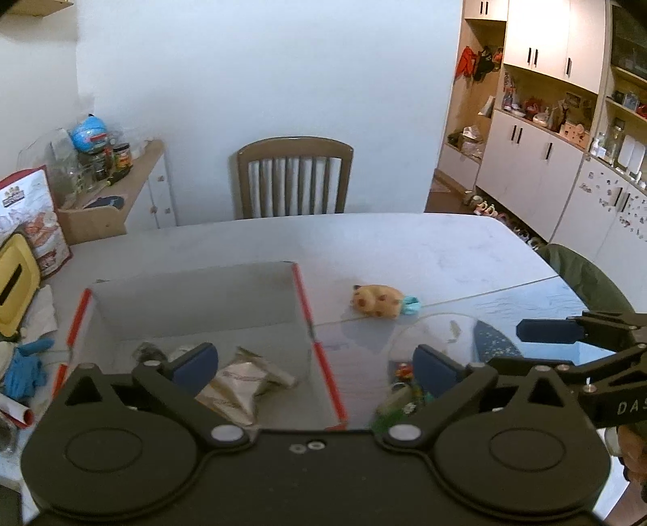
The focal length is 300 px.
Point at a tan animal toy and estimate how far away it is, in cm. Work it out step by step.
Position in the image: (378, 301)
Edges: (384, 317), (387, 286)
Apparent span = √((387 − 384)² + (317 − 286)²) = 31 px
Real span ≈ 4.5 cm
Depth = focal length × real span ÷ apparent span = 300 × 4.5 ÷ 31 = 43.5 cm
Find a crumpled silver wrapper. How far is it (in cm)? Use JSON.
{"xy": [242, 376], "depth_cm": 30.7}
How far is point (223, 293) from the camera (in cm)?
36.8
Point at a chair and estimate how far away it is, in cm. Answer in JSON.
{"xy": [293, 178], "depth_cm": 119.8}
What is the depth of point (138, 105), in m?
0.866
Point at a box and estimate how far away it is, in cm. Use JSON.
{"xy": [202, 307], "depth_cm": 37.4}
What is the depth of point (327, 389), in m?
0.244
